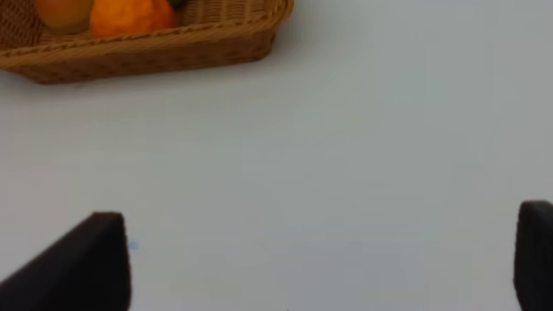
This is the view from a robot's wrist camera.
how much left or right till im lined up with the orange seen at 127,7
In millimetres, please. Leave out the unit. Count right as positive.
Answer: -157
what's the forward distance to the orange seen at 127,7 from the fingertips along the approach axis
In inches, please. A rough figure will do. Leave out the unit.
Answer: 16
